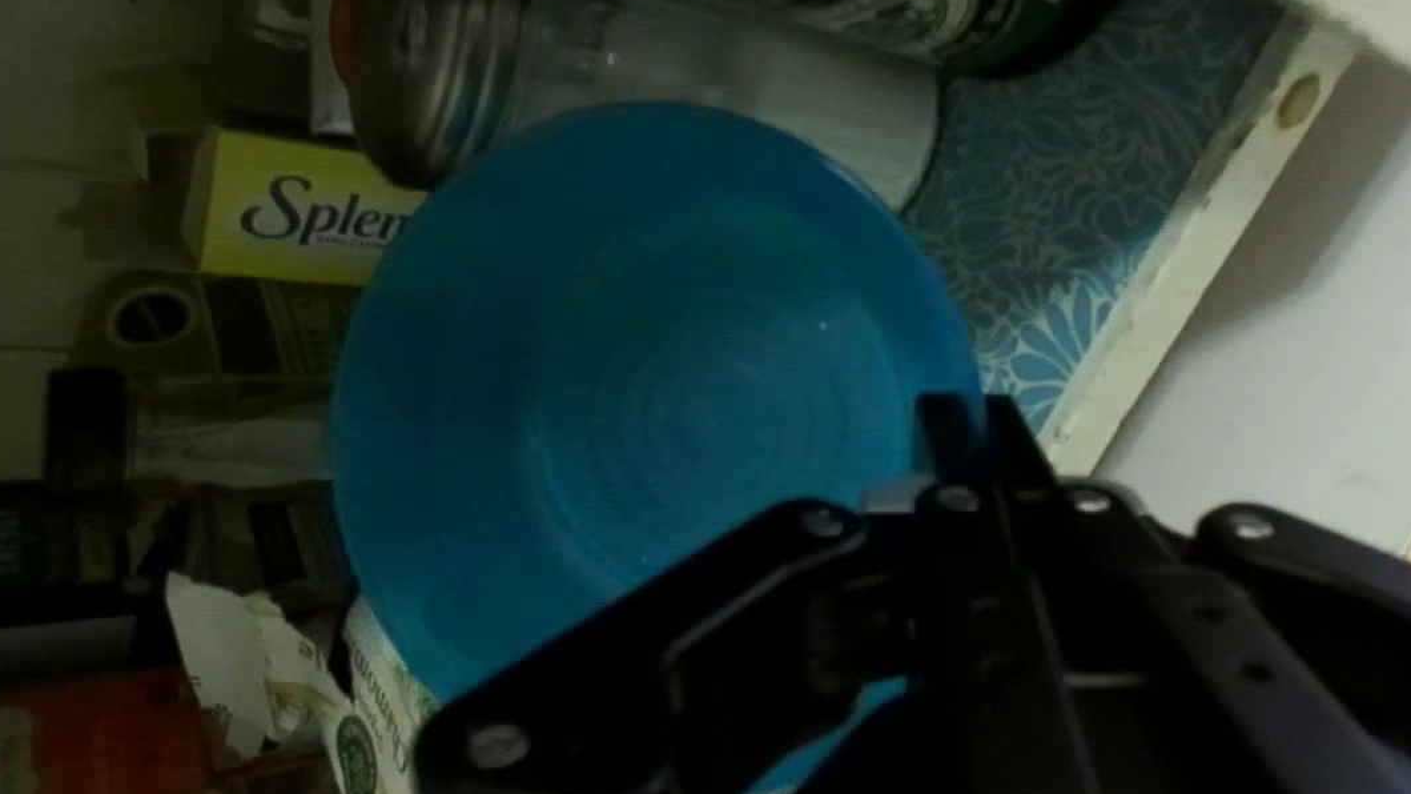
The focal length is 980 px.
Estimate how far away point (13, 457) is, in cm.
41.0
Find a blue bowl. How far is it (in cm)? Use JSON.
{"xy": [660, 329], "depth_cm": 20.2}
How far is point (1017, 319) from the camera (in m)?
0.239
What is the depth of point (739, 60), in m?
0.233
